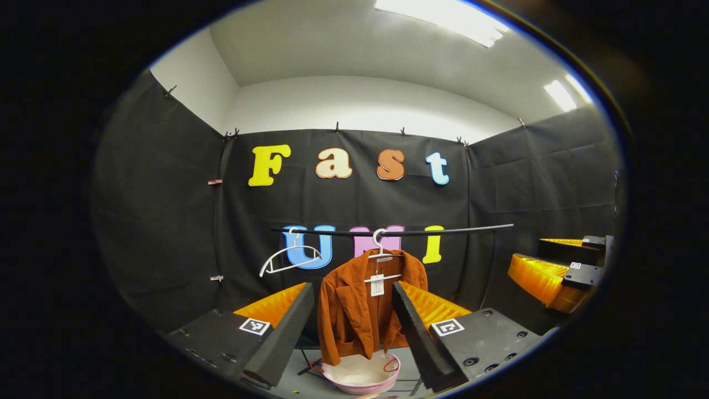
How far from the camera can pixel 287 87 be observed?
1.50m

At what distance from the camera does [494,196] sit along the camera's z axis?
93.2cm

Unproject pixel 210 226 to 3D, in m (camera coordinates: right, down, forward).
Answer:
(-0.916, 0.181, 0.859)

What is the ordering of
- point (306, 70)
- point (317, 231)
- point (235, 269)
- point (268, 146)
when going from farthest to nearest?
point (306, 70) > point (268, 146) > point (235, 269) > point (317, 231)

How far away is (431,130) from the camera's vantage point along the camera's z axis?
1.50 m

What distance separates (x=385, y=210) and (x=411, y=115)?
1232 mm

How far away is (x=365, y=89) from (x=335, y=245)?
5.913 feet

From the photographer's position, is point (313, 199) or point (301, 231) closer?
point (301, 231)

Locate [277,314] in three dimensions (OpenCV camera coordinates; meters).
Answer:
(-0.056, 0.095, 0.098)

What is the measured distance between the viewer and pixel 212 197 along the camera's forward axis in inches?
35.77

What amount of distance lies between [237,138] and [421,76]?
2098 mm

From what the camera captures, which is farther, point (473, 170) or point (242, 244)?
point (473, 170)

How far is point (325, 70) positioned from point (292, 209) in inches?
73.30

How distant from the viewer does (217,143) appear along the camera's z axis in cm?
95.4

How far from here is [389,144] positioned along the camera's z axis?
46.85 inches

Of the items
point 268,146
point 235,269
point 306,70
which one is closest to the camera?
point 235,269

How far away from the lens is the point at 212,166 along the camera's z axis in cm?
92.0

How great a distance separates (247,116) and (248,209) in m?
1.25

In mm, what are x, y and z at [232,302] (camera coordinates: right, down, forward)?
(-824, 776, 806)

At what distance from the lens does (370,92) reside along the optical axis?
1580mm

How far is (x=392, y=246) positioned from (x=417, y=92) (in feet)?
6.42

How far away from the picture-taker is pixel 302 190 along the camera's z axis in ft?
3.50

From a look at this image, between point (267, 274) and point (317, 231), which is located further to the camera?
point (267, 274)
